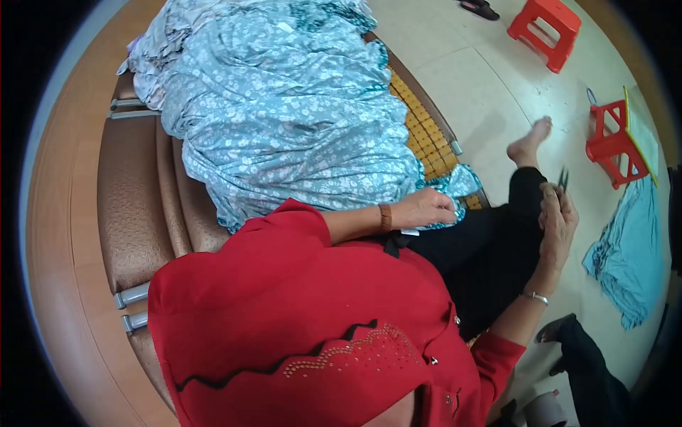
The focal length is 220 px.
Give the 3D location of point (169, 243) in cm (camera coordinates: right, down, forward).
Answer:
(-41.1, 5.1, 35.5)

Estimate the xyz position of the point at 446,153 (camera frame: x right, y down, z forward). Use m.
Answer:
(0.215, -0.155, 0.456)

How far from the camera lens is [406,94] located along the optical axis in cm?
46.1

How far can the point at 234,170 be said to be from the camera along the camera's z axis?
11.72 inches

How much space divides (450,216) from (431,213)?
4.1 cm

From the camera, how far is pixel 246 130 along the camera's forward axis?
0.280 meters

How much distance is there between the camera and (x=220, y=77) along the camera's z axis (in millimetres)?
228

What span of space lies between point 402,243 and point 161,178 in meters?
0.570

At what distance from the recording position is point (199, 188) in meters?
0.463

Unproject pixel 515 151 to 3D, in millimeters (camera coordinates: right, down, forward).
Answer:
(455, -194, 465)

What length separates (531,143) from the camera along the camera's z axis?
1.386ft

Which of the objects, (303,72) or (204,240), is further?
(204,240)

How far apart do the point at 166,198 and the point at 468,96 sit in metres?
1.068

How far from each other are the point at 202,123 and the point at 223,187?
112 mm

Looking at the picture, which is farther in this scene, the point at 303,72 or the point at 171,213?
the point at 171,213

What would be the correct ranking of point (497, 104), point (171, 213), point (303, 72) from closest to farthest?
point (303, 72) → point (171, 213) → point (497, 104)

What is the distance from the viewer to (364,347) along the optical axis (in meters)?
0.119

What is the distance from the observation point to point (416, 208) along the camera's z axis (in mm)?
308

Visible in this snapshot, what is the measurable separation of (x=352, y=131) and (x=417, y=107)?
0.801ft

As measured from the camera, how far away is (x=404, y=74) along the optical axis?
460 millimetres

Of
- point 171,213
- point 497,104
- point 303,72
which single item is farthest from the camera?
point 497,104

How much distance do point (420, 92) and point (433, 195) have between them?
0.320 meters
